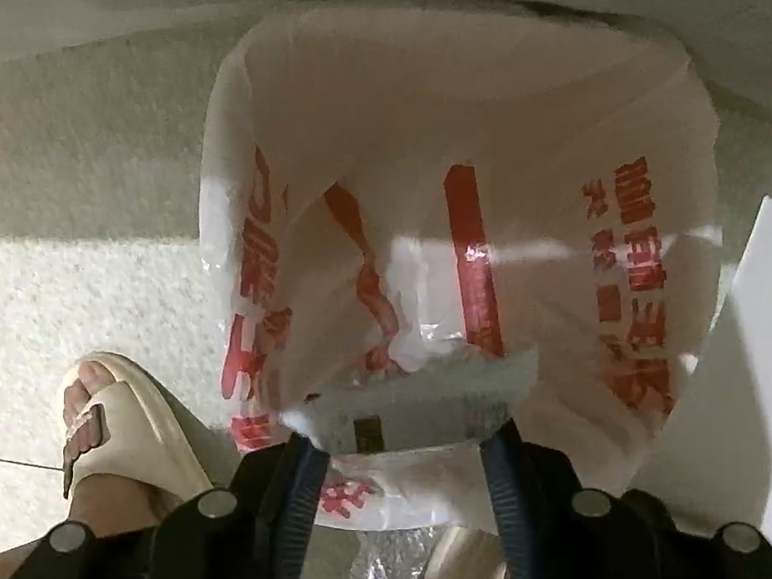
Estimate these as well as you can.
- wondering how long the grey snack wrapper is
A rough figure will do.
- Best guess, 49 millimetres.
